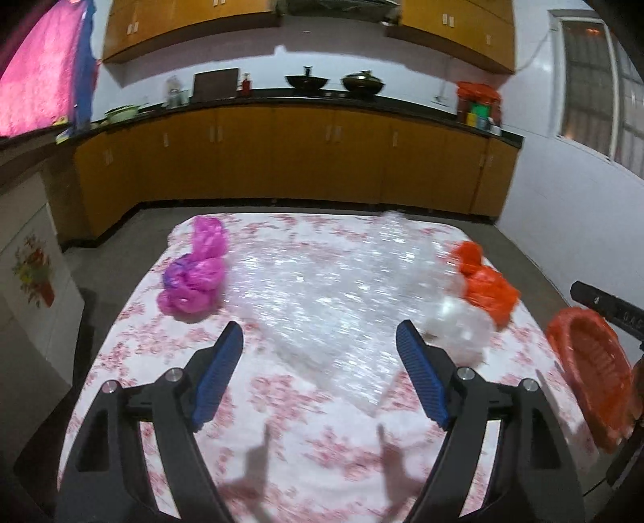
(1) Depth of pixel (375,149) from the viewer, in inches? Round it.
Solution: Close to 58 in.
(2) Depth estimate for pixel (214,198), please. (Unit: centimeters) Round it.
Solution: Around 163 cm.
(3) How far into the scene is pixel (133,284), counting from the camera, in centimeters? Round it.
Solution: Approximately 96 cm.
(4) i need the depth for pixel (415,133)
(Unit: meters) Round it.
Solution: 1.40 m.
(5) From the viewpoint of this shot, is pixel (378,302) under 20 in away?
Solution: yes
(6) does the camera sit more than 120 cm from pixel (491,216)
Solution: yes
